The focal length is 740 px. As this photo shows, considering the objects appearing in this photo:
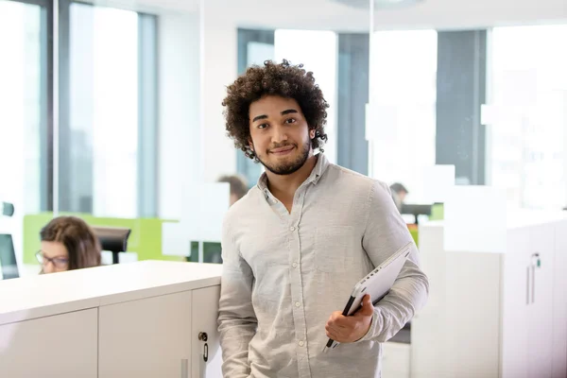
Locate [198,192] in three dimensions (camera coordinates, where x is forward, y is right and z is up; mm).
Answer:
(4496, -513, -20)

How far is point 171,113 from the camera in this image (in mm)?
4637

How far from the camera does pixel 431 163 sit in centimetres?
373

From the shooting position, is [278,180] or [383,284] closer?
[383,284]

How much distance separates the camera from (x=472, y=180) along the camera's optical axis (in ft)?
11.8

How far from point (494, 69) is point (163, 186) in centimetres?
217

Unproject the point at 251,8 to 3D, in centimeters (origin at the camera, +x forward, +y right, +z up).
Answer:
(441, -19, 107)

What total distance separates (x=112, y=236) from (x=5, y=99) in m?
1.58

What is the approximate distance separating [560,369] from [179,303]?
265 cm

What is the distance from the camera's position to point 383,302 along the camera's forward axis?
164 cm

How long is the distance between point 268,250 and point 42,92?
12.0 feet

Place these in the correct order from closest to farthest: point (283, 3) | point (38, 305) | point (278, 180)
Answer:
1. point (38, 305)
2. point (278, 180)
3. point (283, 3)

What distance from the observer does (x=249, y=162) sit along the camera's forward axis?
4.41 metres

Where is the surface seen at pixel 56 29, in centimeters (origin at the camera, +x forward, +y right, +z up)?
(495, -152, 106)

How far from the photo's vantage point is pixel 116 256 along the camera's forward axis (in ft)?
12.7

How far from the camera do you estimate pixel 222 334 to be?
1.79 meters

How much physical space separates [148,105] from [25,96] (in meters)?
0.86

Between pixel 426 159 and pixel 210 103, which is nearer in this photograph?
pixel 426 159

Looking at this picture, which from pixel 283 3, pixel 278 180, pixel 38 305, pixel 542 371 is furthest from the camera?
pixel 283 3

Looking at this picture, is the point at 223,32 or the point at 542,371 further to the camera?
the point at 223,32

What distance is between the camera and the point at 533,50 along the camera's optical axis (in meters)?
3.50

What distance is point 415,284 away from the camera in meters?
1.70

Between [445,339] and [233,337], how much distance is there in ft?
6.67
